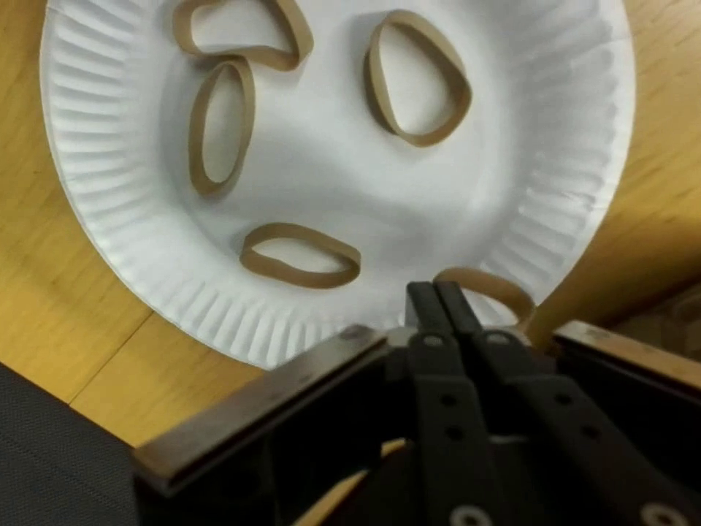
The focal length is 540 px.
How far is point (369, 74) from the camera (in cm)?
20.0
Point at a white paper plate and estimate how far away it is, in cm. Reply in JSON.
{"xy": [97, 117], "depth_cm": 21.9}
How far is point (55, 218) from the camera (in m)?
0.26
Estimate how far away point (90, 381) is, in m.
0.31
